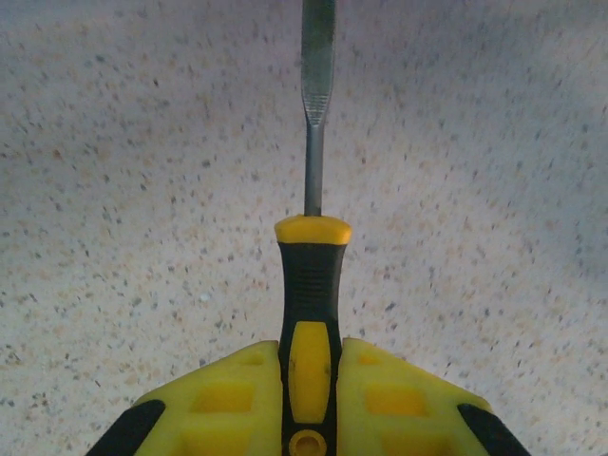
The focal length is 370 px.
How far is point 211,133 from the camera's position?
178 mm

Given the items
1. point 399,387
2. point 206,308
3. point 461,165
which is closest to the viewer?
point 399,387

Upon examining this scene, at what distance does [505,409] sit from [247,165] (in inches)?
6.56

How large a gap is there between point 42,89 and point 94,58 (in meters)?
0.028

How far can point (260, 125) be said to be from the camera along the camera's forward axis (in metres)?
0.181

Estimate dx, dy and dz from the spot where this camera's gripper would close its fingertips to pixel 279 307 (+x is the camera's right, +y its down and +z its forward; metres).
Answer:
(-0.012, 0.002, 0.075)

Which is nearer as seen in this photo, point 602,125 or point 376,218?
point 376,218

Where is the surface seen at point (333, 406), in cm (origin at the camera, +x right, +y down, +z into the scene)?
(0.6, 3.5, 7.2)

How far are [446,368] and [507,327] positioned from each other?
0.037 metres

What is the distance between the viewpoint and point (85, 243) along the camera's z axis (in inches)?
6.46

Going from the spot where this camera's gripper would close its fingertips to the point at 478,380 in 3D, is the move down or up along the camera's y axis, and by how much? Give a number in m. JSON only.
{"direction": "down", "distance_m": 0.037}

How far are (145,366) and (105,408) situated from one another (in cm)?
2.3

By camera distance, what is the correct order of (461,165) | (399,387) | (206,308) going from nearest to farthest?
1. (399,387)
2. (206,308)
3. (461,165)

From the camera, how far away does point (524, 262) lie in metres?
0.183

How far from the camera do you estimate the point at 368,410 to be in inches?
2.41

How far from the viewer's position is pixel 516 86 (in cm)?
20.0

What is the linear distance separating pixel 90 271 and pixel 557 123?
247mm

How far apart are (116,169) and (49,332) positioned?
7.7 cm

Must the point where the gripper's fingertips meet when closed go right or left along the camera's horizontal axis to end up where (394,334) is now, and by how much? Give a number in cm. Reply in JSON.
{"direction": "right", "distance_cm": 4.1}

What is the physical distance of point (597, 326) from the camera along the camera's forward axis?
0.182 meters

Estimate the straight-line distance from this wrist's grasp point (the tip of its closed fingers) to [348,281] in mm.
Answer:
83

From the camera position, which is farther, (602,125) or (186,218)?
(602,125)

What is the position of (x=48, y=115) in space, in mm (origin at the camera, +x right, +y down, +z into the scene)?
(-120, -53, 172)

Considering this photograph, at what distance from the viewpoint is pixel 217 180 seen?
17.5cm

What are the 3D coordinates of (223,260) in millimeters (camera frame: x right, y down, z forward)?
(-37, 15, 169)

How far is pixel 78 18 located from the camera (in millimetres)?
181

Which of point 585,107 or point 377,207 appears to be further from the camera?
point 585,107
